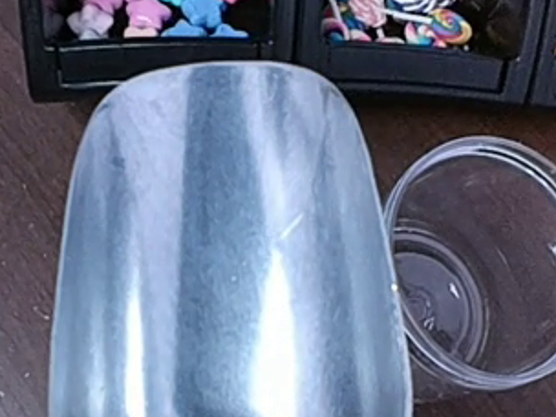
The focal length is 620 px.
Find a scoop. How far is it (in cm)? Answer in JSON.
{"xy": [233, 397], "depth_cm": 10.3}
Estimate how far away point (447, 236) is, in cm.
29.2
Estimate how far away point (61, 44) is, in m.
0.259
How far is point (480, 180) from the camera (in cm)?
22.5
